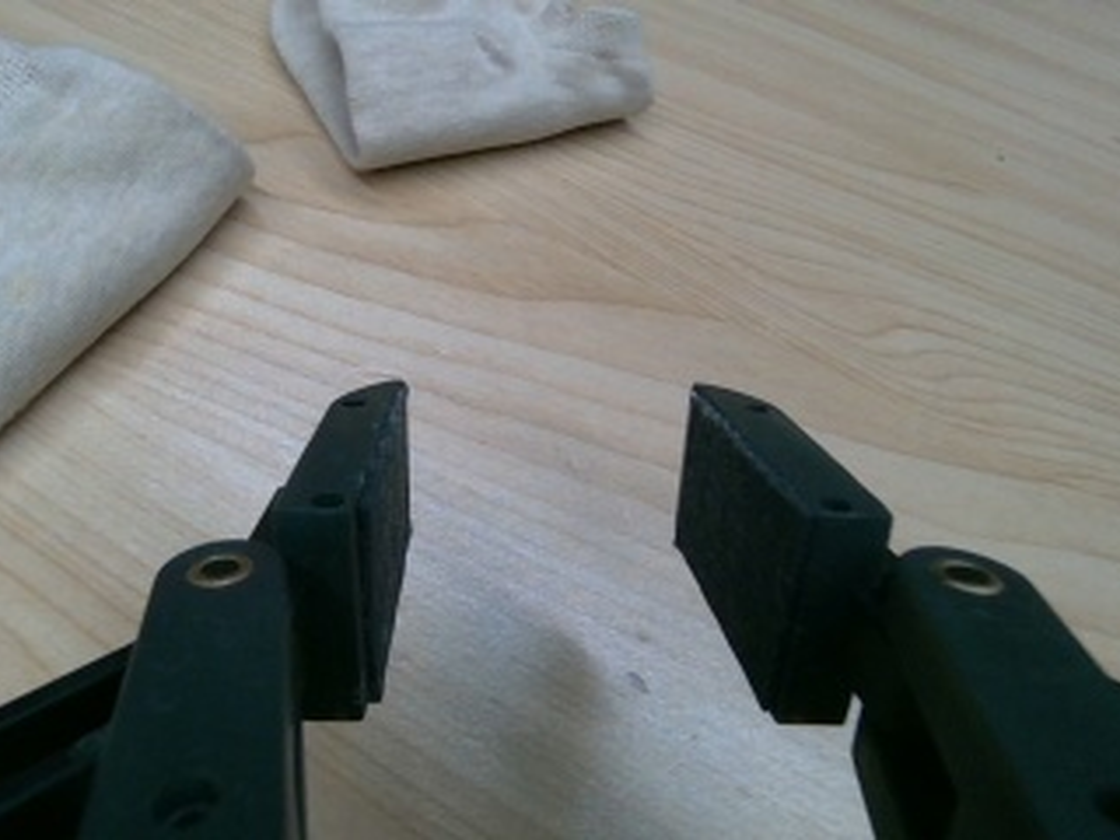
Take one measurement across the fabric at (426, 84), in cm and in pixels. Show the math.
Real span ~ 9.0 cm
Endpoints: (302, 84), (649, 84)
Span in pixels = 649 - 302 = 347 px
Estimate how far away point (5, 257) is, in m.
0.134
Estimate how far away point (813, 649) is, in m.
0.074
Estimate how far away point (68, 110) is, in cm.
14.2
